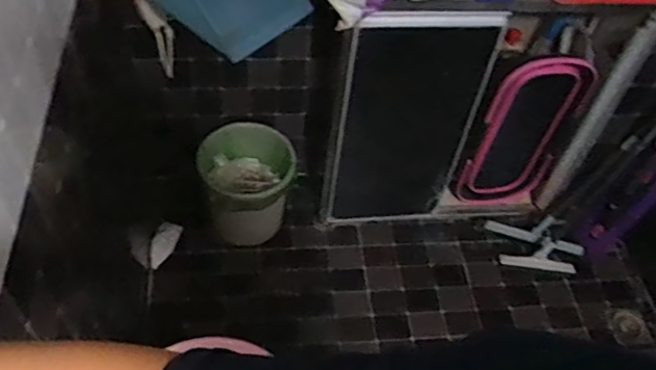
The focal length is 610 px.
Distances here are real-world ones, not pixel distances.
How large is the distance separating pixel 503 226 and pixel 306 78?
762 millimetres

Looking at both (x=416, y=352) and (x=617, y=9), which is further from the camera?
(x=416, y=352)

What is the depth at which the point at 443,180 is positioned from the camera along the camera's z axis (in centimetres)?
177.2

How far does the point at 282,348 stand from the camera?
156.8cm

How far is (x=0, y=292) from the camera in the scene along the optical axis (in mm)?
664

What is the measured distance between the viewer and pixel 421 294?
1.718m

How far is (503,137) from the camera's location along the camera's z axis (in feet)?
5.535

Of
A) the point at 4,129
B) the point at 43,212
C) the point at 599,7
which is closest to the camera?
the point at 4,129

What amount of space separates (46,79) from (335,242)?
1075 millimetres

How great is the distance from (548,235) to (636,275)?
274mm

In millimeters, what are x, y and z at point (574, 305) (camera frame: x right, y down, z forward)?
(704, 342, 1729)

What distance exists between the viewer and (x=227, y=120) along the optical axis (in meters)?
1.694

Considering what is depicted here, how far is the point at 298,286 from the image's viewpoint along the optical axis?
5.489 feet

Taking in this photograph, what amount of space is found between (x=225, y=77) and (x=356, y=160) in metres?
0.414

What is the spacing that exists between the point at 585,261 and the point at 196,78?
4.069 feet

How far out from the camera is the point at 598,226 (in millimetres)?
1796

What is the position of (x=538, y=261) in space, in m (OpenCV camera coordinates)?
(0.619, 0.225, 1.783)

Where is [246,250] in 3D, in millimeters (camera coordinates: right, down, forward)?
(-232, 188, 1724)

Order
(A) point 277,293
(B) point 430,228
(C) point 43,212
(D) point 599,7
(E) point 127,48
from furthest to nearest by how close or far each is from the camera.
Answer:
1. (B) point 430,228
2. (A) point 277,293
3. (E) point 127,48
4. (D) point 599,7
5. (C) point 43,212

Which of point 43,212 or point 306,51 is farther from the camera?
point 306,51

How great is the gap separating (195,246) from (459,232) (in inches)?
31.16

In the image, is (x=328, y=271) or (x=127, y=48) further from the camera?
(x=328, y=271)

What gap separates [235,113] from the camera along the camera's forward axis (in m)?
1.698
